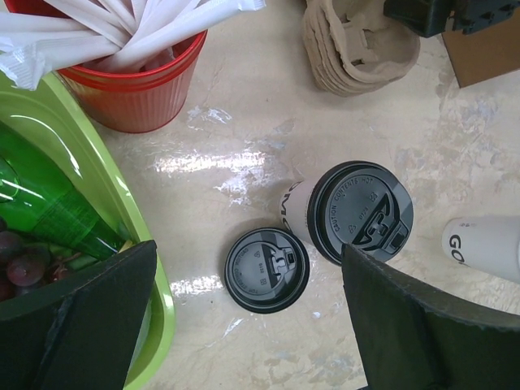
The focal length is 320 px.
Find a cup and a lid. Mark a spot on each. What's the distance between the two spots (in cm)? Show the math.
Cup: pixel (483, 243), depth ≈ 37.3 cm
Lid: pixel (268, 266), depth ≈ 34.4 cm
Offset across the image ≈ 25.7 cm
Depth offset = 37.3 − 34.4 = 2.9 cm
Distance = √(offset across the image² + depth offset²) = √(25.7² + 2.9²) = 25.9 cm
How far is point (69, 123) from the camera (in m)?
0.254
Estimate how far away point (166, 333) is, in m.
0.242
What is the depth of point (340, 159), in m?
0.383
